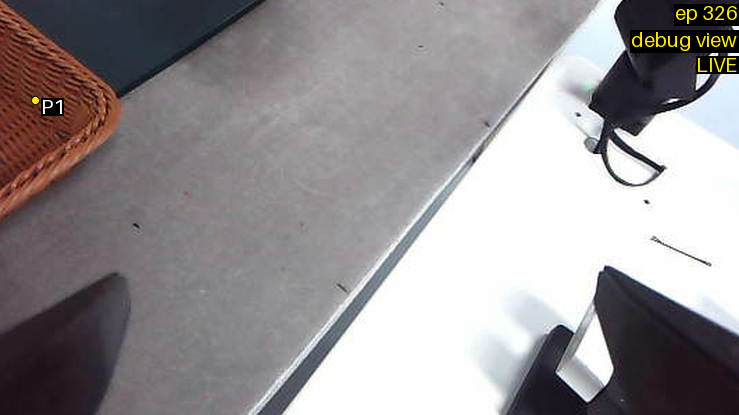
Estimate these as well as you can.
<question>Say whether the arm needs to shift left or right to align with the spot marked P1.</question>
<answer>Left</answer>
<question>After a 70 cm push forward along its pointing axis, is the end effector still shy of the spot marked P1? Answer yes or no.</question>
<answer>No</answer>
